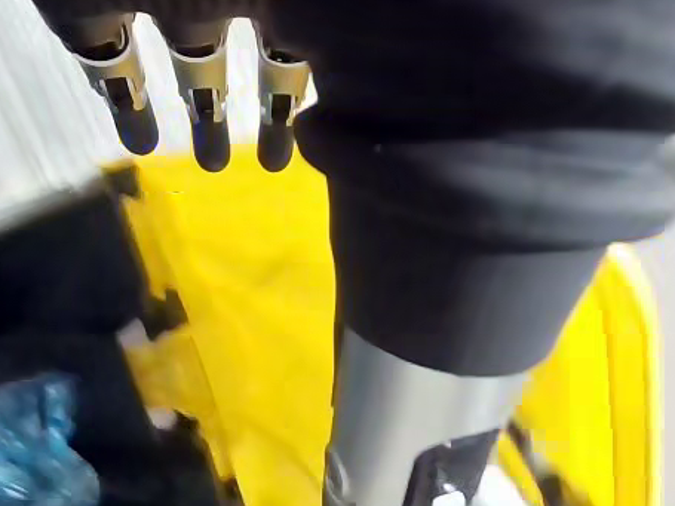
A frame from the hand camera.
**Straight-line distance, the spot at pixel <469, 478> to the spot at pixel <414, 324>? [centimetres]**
Around 4.8 cm, point to point.

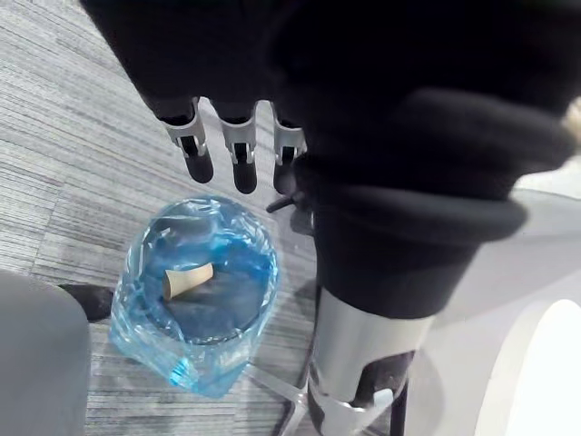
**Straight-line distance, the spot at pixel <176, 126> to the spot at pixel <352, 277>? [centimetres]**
Around 11.5 cm, point to point.

